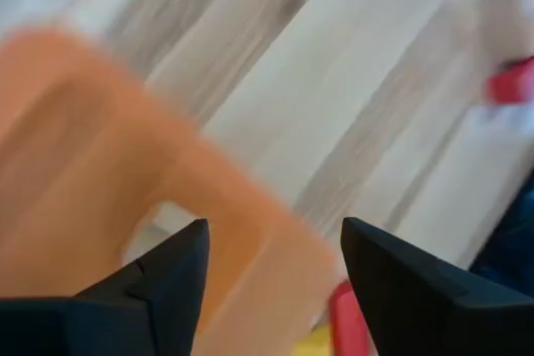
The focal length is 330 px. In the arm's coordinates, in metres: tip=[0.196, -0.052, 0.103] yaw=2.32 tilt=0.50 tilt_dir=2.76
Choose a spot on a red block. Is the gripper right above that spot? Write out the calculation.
Red block: pixel (516, 85)
Going straight down, the gripper lands at: (183, 184)
Gap right in the picture ~ 0.297 m
Gap up in the picture ~ 0.074 m
Picture right, in the arm's axes = (cos(yaw), sin(yaw)) = (cos(2.32), sin(2.32)) = (-0.681, 0.732)
Picture up, in the arm's axes = (-sin(yaw), cos(yaw)) = (-0.732, -0.681)
Move = gap right * picture right + gap up * picture up = 0.297 * (-0.681, 0.732) + 0.074 * (-0.732, -0.681) = (-0.256, 0.167) m
Goal = tip + move = (0.196, -0.052) + (-0.256, 0.167) = (-0.060, 0.115) m
Distance to move = sqrt((-0.256)**2 + 0.167**2) = 0.306 m
Lined up (within 0.02 m)? 0.306 >= 0.02, so no
